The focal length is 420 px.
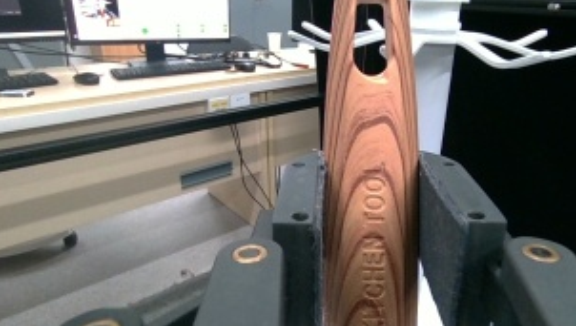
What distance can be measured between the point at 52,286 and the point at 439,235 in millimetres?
1938

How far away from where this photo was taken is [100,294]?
1.66 m

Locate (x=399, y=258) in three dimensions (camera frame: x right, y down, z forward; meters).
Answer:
(0.026, 0.022, 0.094)

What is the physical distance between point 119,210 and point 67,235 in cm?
59.2

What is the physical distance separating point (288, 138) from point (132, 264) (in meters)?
0.86

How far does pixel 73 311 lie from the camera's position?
1576 millimetres

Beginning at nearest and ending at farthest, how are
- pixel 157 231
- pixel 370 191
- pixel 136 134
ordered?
pixel 370 191 → pixel 136 134 → pixel 157 231

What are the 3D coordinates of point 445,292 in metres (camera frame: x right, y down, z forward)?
(0.032, 0.026, 0.080)

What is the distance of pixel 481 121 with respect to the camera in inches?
50.31

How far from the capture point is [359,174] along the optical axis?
0.313ft

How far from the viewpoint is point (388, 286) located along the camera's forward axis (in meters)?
0.09

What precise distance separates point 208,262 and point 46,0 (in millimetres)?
1161

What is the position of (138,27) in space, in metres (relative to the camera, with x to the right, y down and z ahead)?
(-0.589, -0.539, 1.704)

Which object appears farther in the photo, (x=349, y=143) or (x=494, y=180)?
(x=494, y=180)

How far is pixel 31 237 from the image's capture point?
4.587ft

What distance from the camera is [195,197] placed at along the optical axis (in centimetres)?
238.5

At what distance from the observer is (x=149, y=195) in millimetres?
1581

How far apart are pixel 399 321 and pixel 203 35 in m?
1.90

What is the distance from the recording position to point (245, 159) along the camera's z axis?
176.6 cm

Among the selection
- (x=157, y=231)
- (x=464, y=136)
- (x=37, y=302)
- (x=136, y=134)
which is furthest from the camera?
(x=157, y=231)

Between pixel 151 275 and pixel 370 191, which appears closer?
pixel 370 191

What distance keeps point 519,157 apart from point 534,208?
0.16m

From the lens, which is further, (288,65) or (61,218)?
(288,65)
